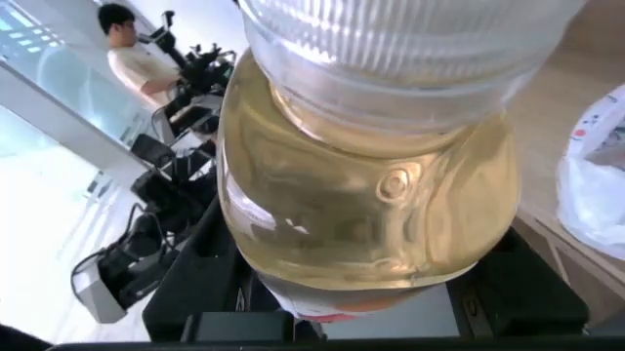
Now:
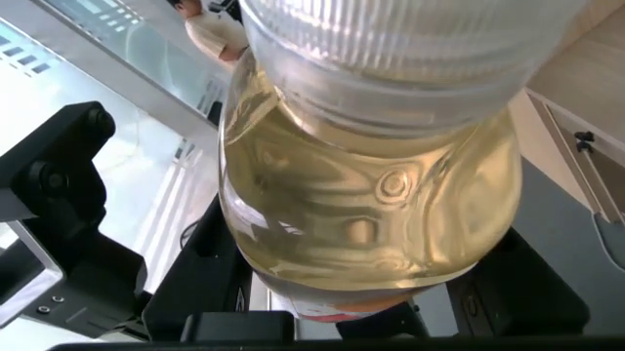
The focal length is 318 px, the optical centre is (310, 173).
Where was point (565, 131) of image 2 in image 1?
hidden
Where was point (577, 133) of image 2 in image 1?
hidden
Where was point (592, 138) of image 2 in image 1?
hidden
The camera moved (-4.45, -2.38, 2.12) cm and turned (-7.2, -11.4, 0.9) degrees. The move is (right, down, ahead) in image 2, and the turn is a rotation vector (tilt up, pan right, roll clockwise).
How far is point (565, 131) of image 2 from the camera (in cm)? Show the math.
Same point in image 1: hidden, so can't triangulate
Depth by eye ≈ 57.7 cm
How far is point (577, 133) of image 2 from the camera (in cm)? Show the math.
Same point in image 1: hidden, so can't triangulate
Depth by eye ≈ 55.0 cm
